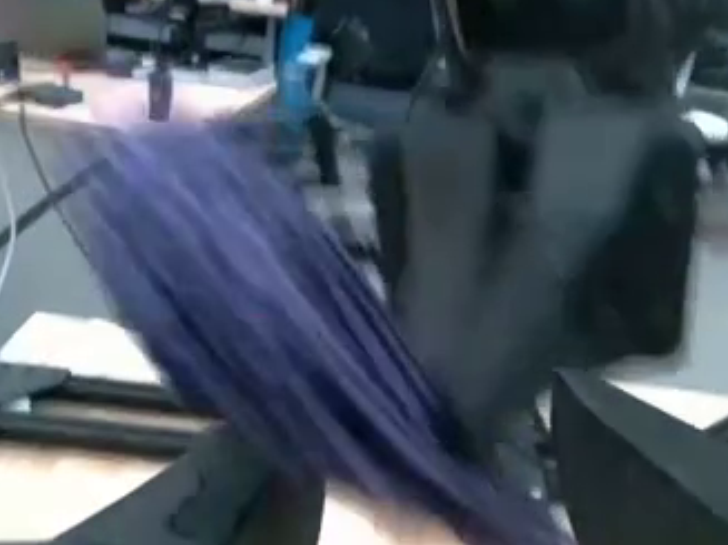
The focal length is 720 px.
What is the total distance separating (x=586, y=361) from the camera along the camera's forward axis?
0.457 feet

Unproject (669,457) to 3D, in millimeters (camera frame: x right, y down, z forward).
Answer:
(32, 19, 73)

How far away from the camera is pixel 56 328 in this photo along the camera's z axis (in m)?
0.683

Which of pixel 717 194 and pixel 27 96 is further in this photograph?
pixel 27 96

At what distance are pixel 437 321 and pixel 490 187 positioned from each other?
0.040m

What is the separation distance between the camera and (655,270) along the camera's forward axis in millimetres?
150

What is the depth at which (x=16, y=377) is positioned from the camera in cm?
58.0

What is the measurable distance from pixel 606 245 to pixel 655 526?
7.3 cm

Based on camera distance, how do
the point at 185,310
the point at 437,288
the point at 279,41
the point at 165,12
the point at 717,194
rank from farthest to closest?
the point at 279,41 > the point at 165,12 > the point at 717,194 > the point at 437,288 > the point at 185,310

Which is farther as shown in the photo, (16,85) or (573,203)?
(16,85)

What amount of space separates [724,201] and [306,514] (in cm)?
12.2

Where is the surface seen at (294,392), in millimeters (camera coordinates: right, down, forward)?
(-8, 14, 83)

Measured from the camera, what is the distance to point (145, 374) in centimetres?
63.2

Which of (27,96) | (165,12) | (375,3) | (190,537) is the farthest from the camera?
(375,3)

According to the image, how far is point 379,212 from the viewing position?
17.2cm

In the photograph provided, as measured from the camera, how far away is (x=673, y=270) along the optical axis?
14.9cm

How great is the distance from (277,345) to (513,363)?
0.044 m

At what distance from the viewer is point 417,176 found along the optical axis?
0.504 ft

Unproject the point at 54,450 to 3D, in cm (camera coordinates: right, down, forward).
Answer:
(-23.1, 13.4, 54.1)

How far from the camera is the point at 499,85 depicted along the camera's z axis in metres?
0.172

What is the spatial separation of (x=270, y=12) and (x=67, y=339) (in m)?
3.652

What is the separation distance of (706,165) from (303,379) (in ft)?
0.390
